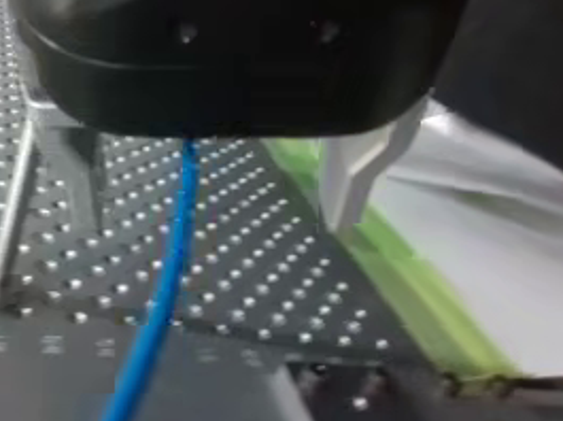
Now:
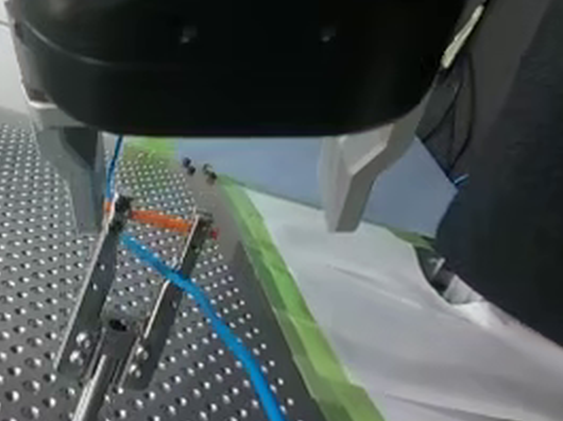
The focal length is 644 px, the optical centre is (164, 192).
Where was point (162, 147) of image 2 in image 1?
out of view
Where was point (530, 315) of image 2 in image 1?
[487, 120]
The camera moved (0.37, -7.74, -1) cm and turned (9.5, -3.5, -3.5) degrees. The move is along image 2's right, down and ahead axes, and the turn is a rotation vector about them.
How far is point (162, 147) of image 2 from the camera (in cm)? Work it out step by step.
Same point in image 1: out of view, so can't triangulate
Estimated depth ~ 89.2 cm
